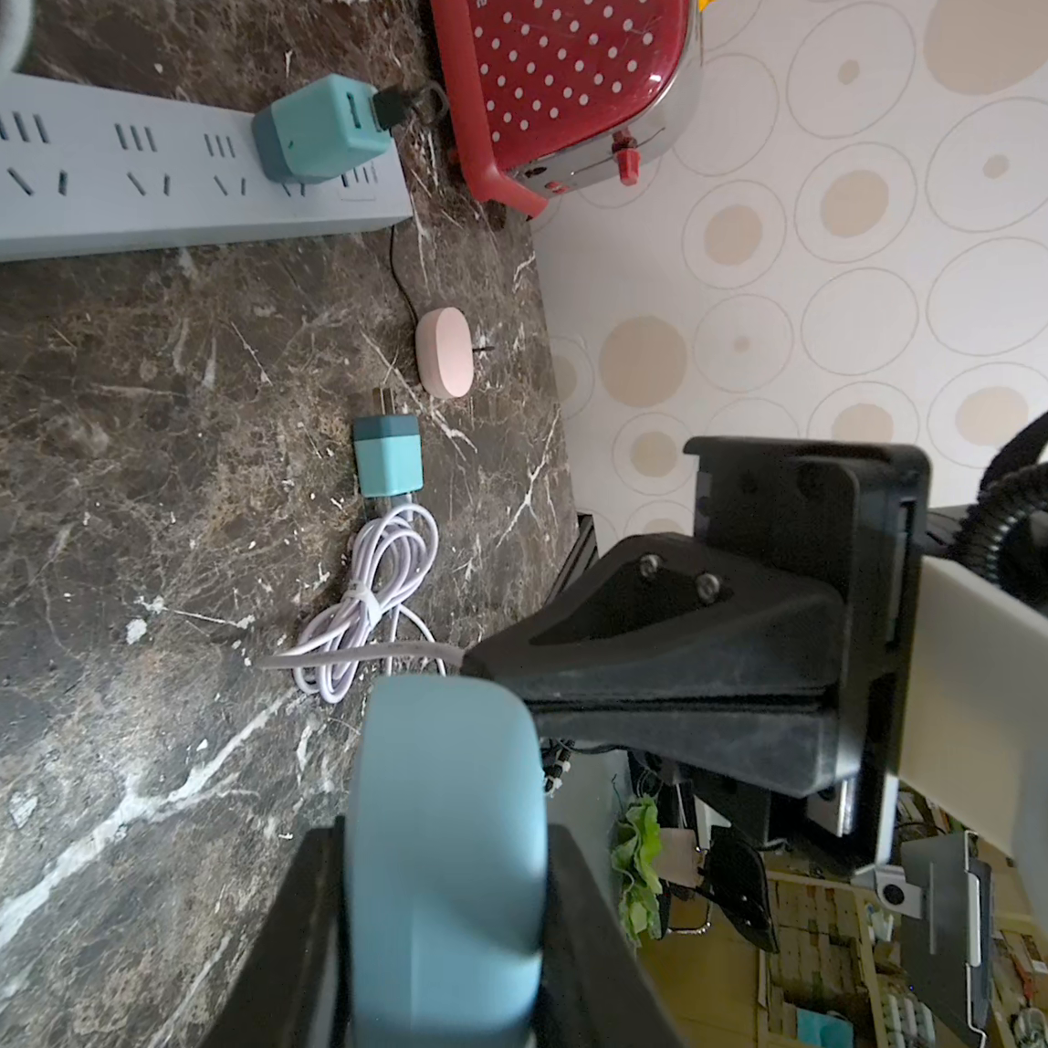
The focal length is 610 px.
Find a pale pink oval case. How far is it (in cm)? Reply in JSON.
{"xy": [440, 340], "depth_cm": 42.8}
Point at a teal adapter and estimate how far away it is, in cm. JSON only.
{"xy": [385, 434], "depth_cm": 35.6}
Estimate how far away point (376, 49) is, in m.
0.427
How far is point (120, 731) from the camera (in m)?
0.227
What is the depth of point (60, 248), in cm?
20.5
